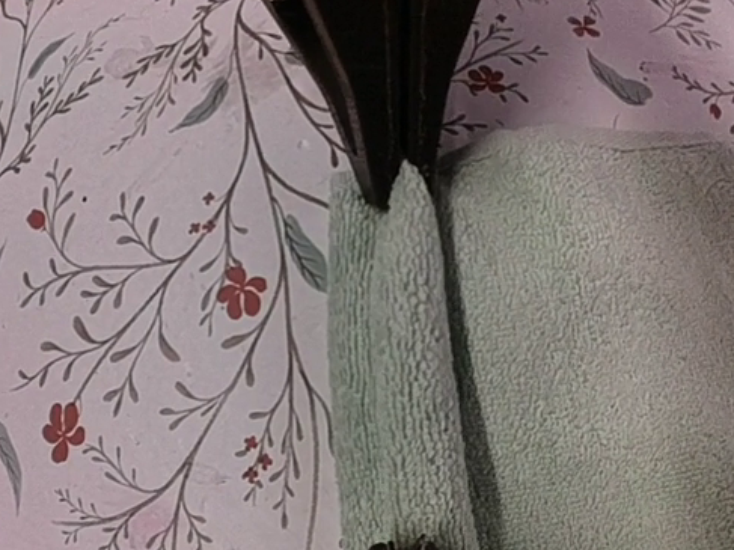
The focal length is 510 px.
How far from the spot at pixel (119, 121) is the spot at pixel (279, 8), in inches? Leave out the unit.
3.2
depth from camera for the spot at pixel (279, 8)
I need it in inches. Leave out the unit.
5.0
In three-dimensional space, how far apart are the spot at pixel (454, 448) and the spot at pixel (466, 119), in inches? Leave out the unit.
4.0
depth of the spot at pixel (11, 115)
I need it in inches. Leave out the unit.
7.2
How far away from the viewer does the spot at pixel (549, 285) sit, in inches? Leave out the unit.
4.7
